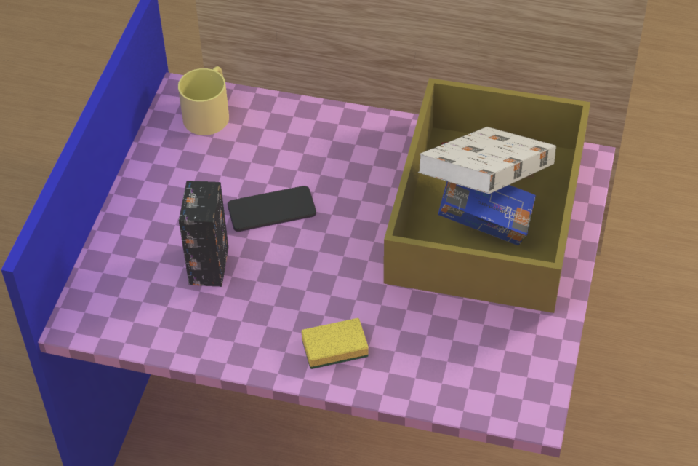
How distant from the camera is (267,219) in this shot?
262.4 cm

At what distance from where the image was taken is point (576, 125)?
2682 millimetres

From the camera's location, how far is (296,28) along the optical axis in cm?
304.7

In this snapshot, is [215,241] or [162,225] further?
[162,225]

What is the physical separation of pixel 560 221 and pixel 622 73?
459 mm

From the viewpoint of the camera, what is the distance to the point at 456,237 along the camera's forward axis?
8.522 feet

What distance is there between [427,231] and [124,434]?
0.867 metres

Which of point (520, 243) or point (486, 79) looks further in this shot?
point (486, 79)

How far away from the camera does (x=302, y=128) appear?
278.1cm

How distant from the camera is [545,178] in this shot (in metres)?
2.685

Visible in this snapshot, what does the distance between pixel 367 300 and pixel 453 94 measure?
44.7 centimetres

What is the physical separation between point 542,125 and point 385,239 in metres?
0.449

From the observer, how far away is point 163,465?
9.878 feet

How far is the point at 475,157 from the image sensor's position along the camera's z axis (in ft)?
8.134

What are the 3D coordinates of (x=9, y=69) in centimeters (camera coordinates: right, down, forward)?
(-88.8, -42.7, 378.5)

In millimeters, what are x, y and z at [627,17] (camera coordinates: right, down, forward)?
(541, -418, 2808)

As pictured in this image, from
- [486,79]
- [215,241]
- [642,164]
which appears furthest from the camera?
[642,164]

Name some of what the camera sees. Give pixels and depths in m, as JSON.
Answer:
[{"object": "book", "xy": [487, 159], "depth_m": 2.471}, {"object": "mug", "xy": [203, 100], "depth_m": 2.705}]
